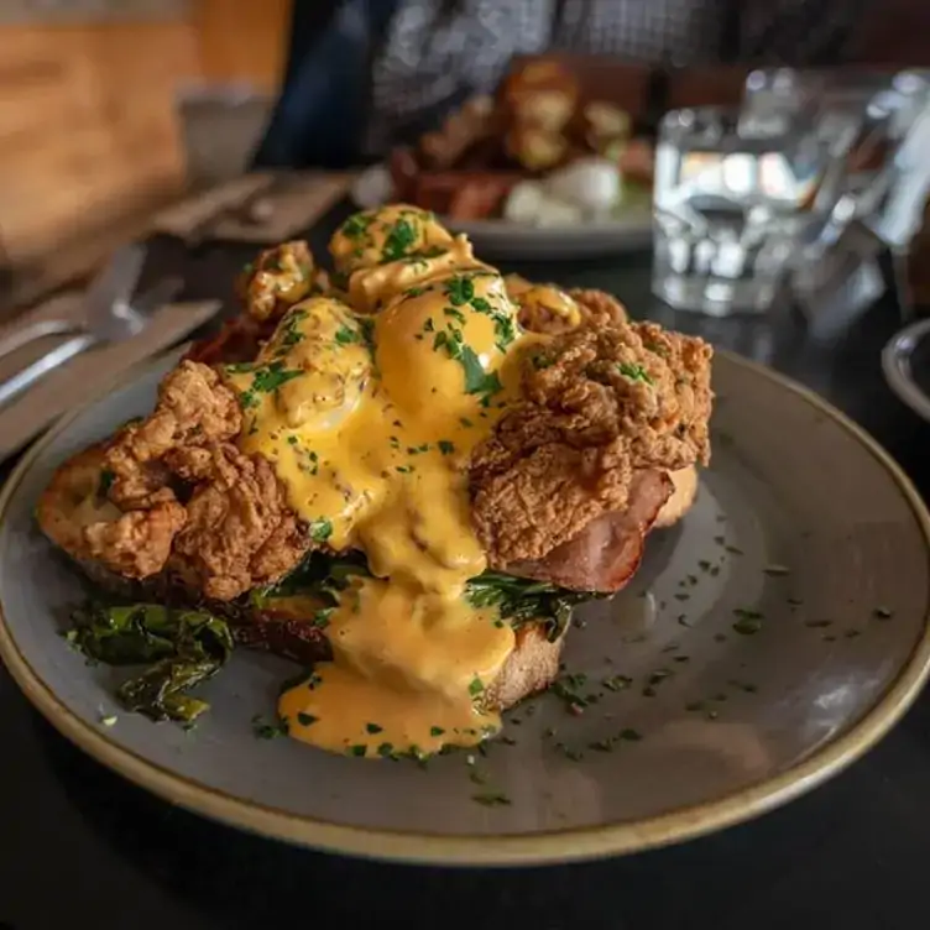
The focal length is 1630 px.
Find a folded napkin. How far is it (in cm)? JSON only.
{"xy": [256, 207], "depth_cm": 98.9}
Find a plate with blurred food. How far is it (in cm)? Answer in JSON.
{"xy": [528, 171], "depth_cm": 98.2}
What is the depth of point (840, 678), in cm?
59.7
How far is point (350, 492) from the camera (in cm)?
61.4
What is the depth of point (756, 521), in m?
0.691
